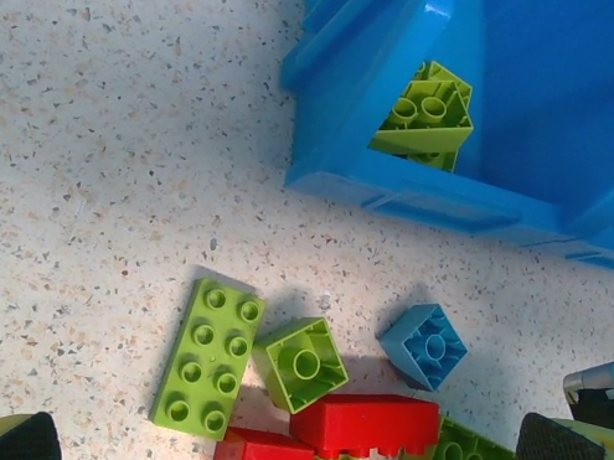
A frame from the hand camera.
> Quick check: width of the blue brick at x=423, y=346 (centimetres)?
About 3.6 cm.
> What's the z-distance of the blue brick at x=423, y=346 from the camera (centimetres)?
About 24.1 cm.
